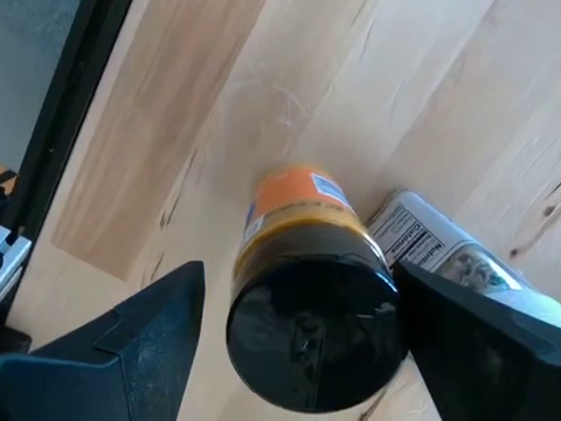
please estimate depth for the dark lid located at column 317, row 349
(in centimetres)
I'd estimate 8.8 cm.
Alignment to the dark lid located at column 317, row 349, two components please: lateral and vertical. (in centimetres)
Roughly 0.2 cm to the right and 0.5 cm down.
